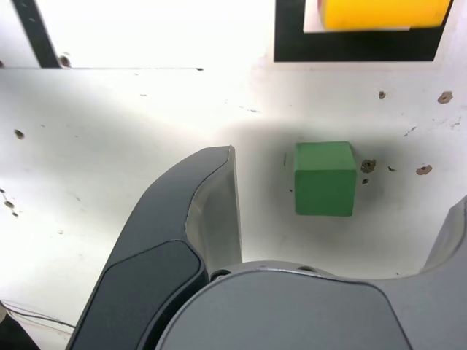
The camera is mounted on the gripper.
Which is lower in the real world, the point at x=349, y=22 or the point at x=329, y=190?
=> point at x=329, y=190
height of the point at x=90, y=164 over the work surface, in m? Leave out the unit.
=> 0.000
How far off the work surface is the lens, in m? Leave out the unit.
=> 0.204
